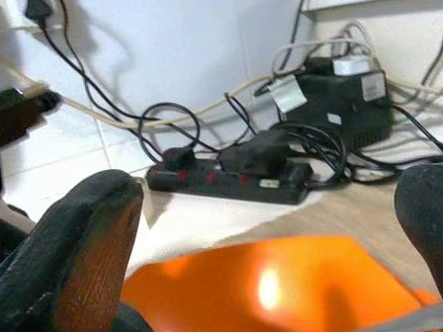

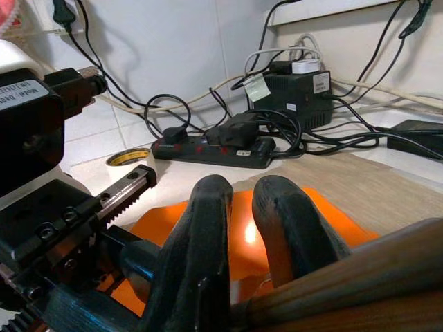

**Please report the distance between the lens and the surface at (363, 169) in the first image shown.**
Around 48.6 cm.

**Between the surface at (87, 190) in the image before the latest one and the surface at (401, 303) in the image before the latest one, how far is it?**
approx 19.0 cm

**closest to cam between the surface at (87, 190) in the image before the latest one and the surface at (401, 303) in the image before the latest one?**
The surface at (87, 190) in the image before the latest one is nearer the lens.

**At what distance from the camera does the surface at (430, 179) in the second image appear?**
About 33.7 cm from the camera.

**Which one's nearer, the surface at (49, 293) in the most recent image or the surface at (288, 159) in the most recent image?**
That's the surface at (49, 293) in the most recent image.

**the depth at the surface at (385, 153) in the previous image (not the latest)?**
The surface at (385, 153) in the previous image (not the latest) sits about 53.1 cm away.

